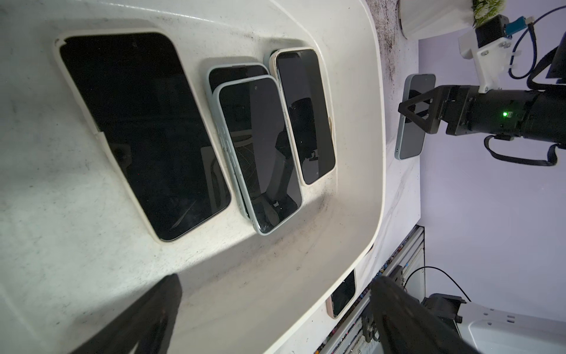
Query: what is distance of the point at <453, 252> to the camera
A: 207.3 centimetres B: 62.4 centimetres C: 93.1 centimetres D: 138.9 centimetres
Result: B
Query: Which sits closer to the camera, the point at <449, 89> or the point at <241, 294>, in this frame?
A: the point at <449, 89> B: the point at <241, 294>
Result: B
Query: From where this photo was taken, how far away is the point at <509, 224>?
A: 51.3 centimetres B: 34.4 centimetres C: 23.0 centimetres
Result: A
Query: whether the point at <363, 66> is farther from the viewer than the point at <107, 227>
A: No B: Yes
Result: B
